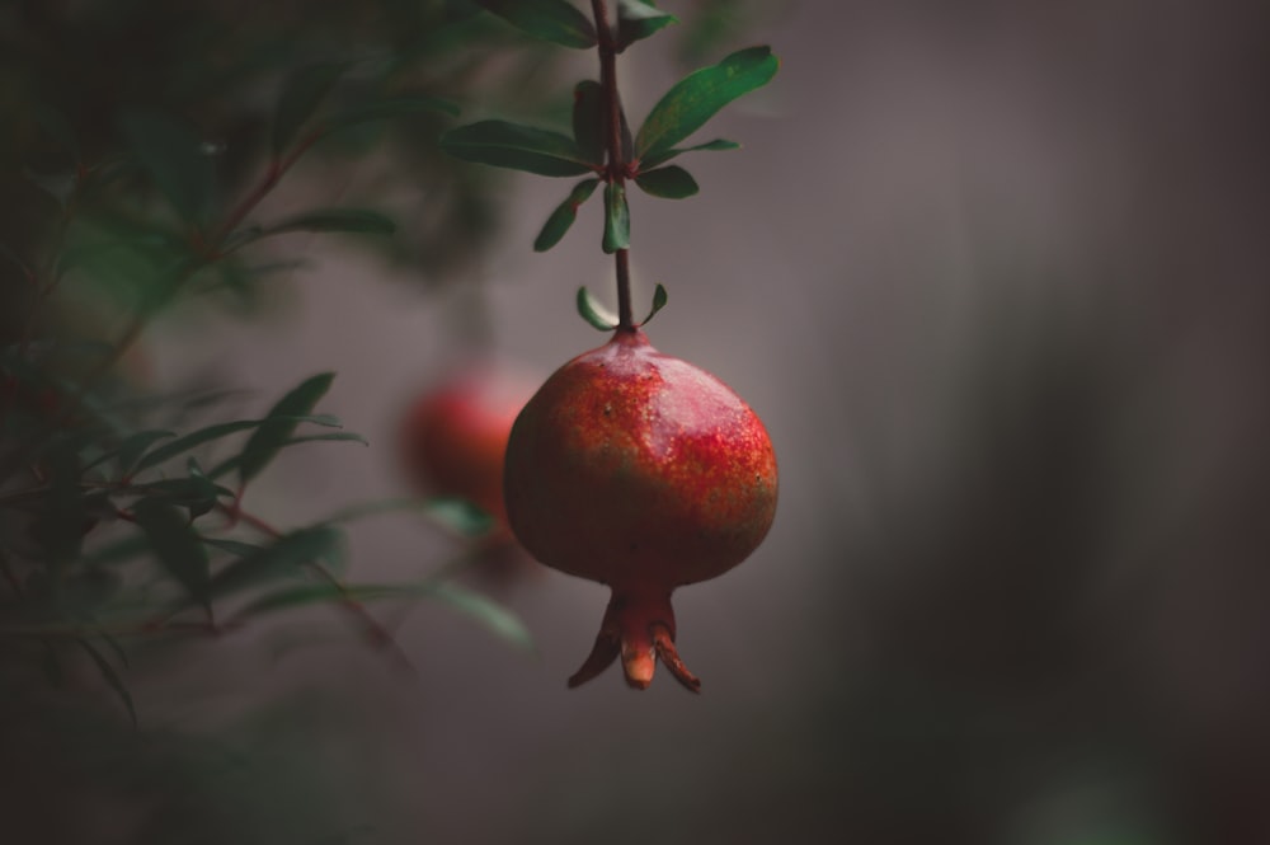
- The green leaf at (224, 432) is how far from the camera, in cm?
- around 45.6cm
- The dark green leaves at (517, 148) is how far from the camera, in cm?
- around 43.9cm
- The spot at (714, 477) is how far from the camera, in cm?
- around 42.1cm
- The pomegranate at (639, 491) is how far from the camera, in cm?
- around 41.4cm
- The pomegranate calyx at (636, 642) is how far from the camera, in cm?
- around 44.2cm
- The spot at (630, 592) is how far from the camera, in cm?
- around 43.8cm
